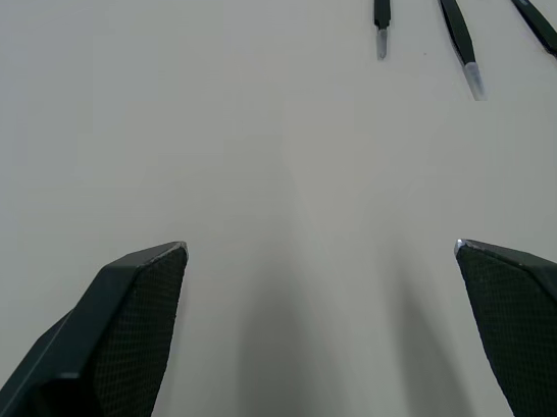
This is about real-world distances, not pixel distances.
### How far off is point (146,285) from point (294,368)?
2.4 inches

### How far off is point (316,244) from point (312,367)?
1.6 inches

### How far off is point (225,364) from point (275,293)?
1.0 inches

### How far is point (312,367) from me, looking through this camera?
4.6 inches

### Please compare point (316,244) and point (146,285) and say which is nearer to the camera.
Point (146,285)

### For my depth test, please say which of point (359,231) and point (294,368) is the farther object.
Point (359,231)

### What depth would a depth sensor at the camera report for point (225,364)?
4.5 inches

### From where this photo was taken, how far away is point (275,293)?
5.0 inches

